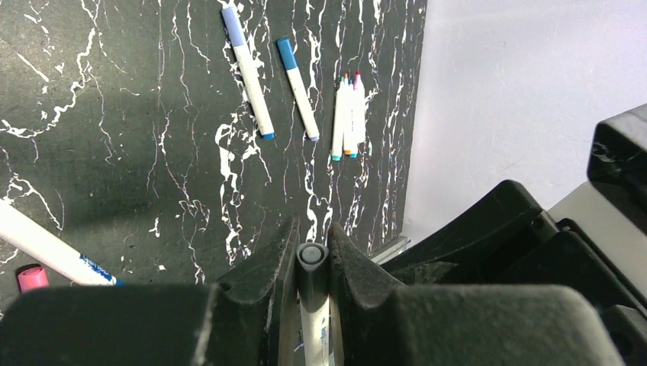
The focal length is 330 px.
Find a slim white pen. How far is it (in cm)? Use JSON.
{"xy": [284, 45], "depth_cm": 33.5}
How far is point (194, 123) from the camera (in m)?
0.270
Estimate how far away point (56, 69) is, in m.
0.189
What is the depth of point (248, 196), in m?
0.334
